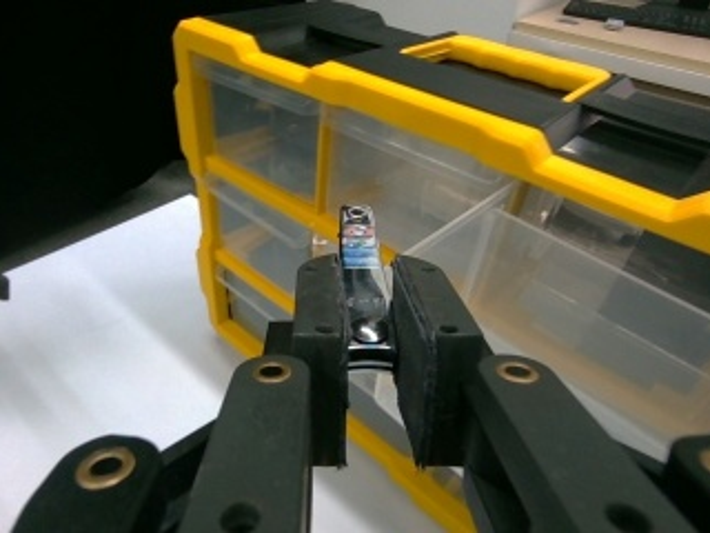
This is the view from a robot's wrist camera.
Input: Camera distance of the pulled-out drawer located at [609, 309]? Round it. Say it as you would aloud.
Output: nineteen centimetres
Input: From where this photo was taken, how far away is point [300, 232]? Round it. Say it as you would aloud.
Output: thirty-four centimetres
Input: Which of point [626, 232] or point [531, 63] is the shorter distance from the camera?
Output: point [626, 232]
